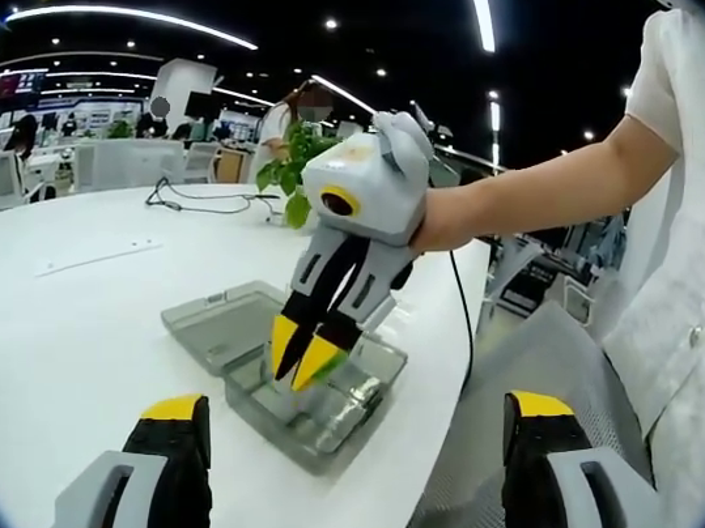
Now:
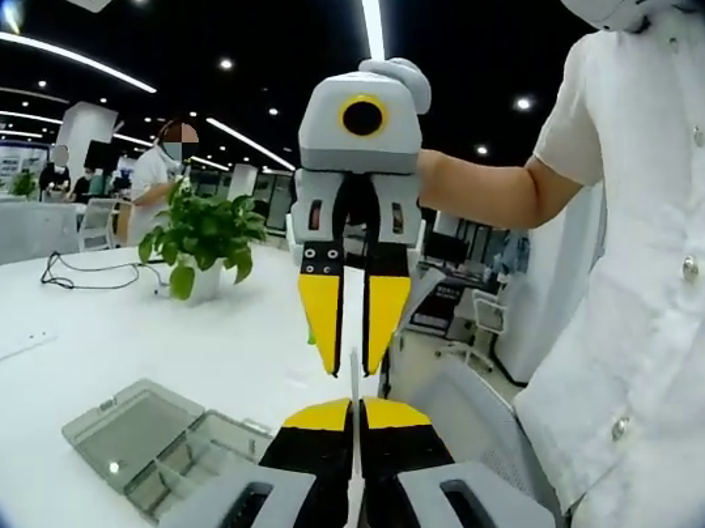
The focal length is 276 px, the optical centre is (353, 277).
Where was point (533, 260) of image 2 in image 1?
[627, 254]
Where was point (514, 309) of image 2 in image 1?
[602, 304]
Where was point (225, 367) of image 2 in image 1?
hidden
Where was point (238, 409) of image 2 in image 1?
hidden
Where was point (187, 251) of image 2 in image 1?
hidden
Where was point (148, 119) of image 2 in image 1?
[250, 74]
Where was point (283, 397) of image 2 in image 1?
[389, 320]
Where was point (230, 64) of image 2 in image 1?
[335, 24]
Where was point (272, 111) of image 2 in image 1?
[380, 72]
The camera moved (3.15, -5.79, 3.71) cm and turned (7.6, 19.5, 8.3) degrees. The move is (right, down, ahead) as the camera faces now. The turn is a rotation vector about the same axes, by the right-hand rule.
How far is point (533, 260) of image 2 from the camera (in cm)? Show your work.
Same point in image 1: (627, 254)
Lens distortion: too large to triangulate
Estimated depth ~ 210.3 cm
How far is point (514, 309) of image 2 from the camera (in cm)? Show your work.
Same point in image 1: (602, 304)
Lens distortion: too large to triangulate
Estimated depth ~ 223.6 cm
